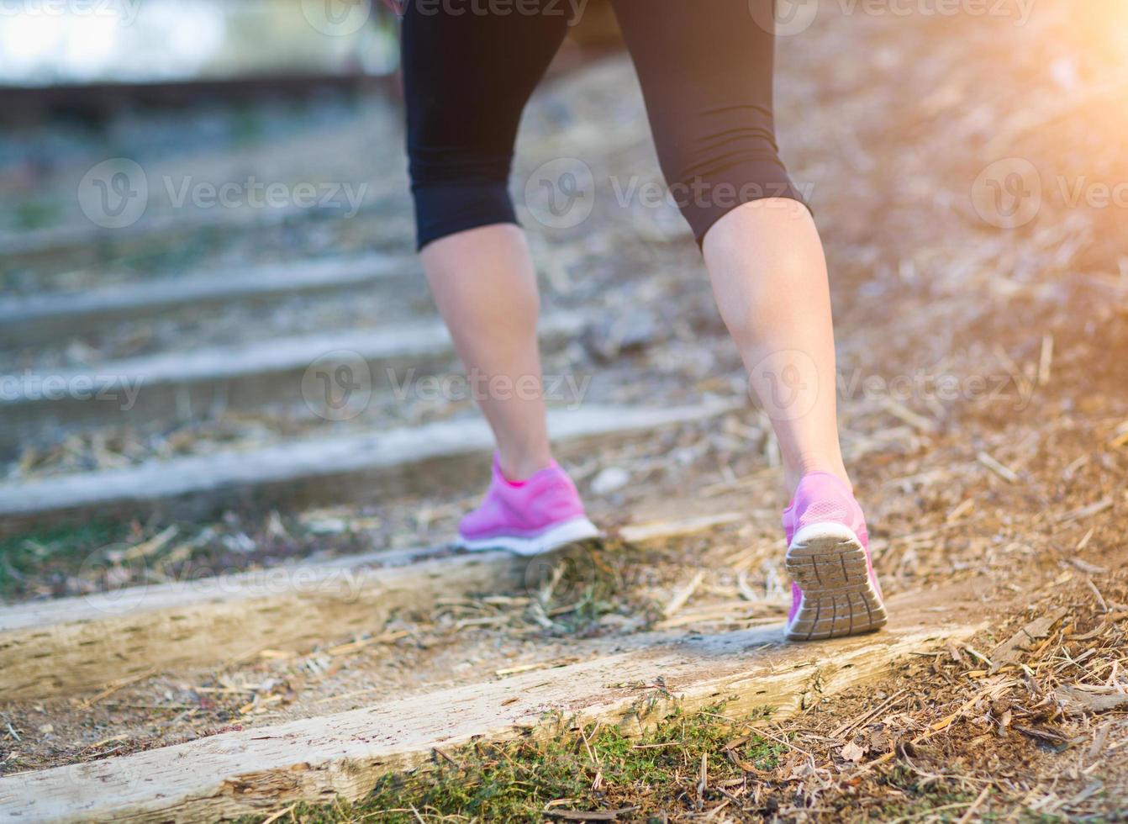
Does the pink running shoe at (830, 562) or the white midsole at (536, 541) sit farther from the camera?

The white midsole.

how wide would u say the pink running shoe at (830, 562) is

0.08 m.

